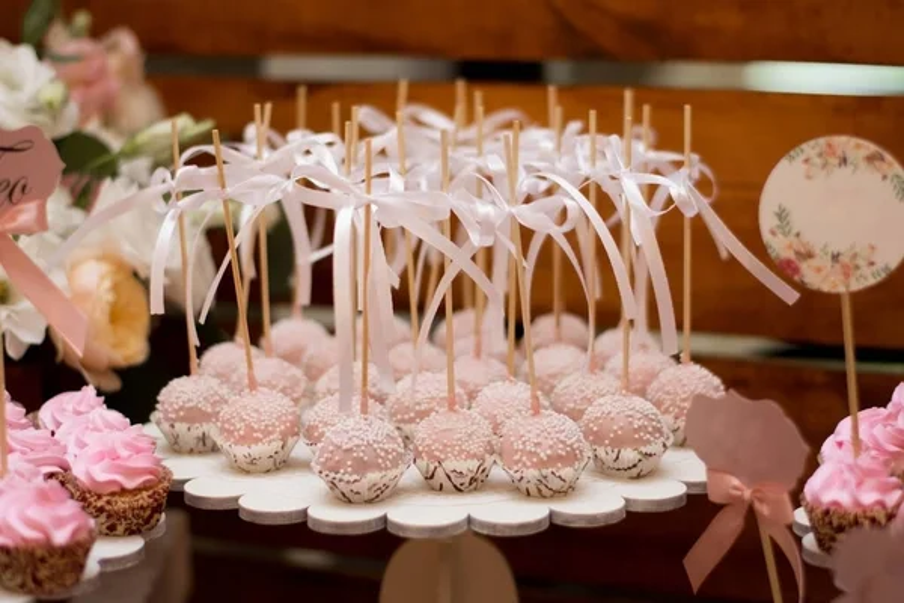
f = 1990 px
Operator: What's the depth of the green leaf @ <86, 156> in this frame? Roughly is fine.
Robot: 116cm
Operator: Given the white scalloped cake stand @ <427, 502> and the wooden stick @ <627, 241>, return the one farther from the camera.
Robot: the wooden stick
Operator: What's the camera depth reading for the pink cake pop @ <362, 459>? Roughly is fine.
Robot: 92cm
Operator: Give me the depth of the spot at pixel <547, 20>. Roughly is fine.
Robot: 124cm
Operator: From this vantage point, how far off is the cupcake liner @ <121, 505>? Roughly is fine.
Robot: 89cm
